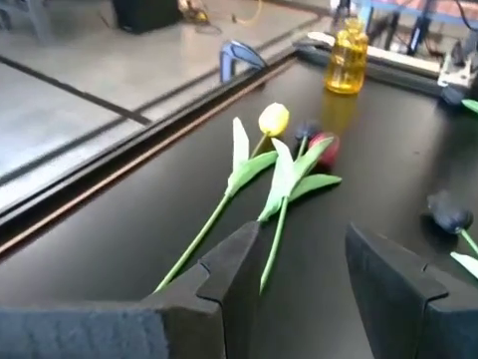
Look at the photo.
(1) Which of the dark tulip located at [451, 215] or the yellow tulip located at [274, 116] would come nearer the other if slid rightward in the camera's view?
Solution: The yellow tulip
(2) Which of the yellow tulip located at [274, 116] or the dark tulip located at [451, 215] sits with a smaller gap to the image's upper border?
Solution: The yellow tulip
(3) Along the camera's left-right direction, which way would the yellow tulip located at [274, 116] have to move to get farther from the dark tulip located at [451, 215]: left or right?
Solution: Left
